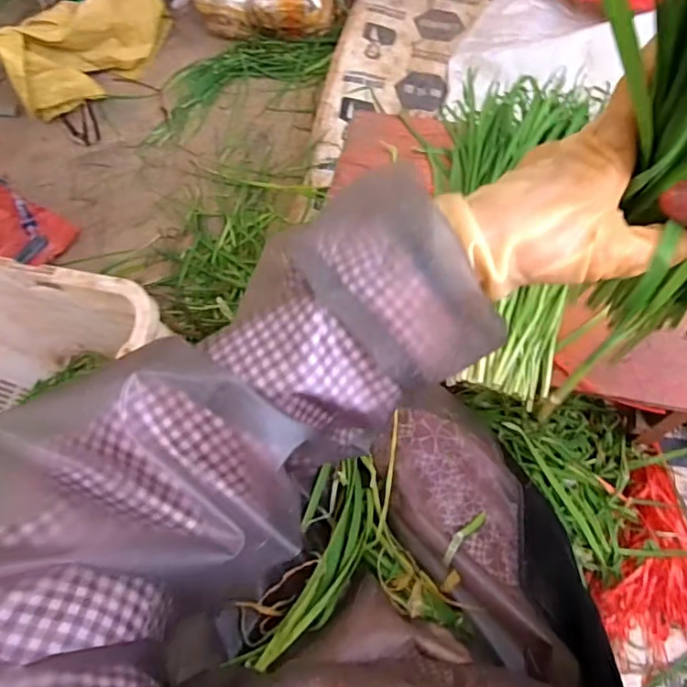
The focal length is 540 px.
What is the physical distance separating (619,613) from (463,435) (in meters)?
0.490

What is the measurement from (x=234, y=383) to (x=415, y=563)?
30.1cm

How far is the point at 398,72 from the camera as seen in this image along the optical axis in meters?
1.277

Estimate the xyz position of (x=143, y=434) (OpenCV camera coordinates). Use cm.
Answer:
(-8.9, 4.0, 27.0)

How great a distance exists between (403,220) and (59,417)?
7.19 inches

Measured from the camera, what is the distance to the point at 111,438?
265mm

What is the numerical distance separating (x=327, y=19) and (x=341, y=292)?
1364 millimetres

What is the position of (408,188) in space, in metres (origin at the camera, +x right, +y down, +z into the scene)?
(0.033, -0.078, 0.260)

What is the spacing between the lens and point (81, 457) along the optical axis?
272mm

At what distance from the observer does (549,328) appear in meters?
0.594

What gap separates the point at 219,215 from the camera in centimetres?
128.7

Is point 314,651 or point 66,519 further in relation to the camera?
point 314,651

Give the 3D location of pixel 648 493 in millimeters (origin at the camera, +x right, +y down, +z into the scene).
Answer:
(483, 235, 816)

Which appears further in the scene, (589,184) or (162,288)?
(162,288)

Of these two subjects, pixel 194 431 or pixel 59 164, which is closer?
pixel 194 431

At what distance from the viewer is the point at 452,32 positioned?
4.394 ft

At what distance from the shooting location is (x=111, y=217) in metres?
1.363

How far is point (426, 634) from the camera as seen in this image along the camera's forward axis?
1.465 ft

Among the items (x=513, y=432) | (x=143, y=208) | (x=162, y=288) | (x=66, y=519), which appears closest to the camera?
(x=66, y=519)

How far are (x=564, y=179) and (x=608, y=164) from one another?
0.022 meters

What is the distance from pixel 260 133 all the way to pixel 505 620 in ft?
4.033

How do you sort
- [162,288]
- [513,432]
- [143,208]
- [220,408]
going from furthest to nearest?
[143,208] → [162,288] → [513,432] → [220,408]

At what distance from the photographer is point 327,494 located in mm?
535
